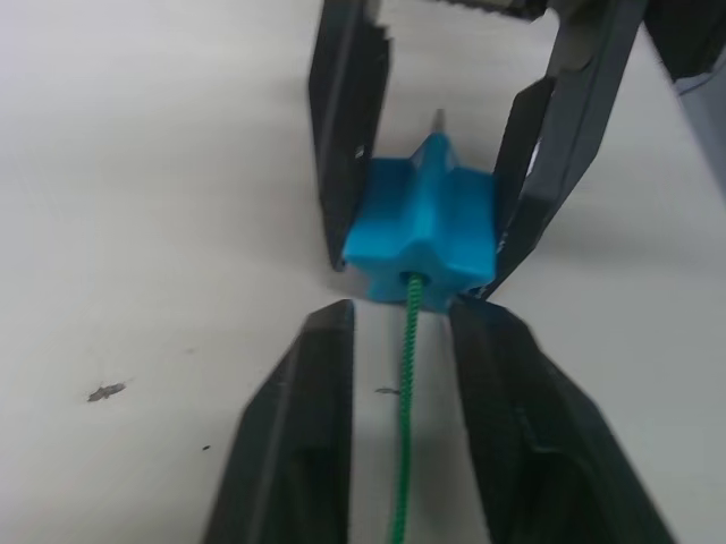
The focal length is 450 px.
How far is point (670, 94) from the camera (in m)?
0.160
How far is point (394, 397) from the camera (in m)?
0.093
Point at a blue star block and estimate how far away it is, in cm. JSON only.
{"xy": [424, 221], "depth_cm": 8.6}
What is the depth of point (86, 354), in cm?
9.6
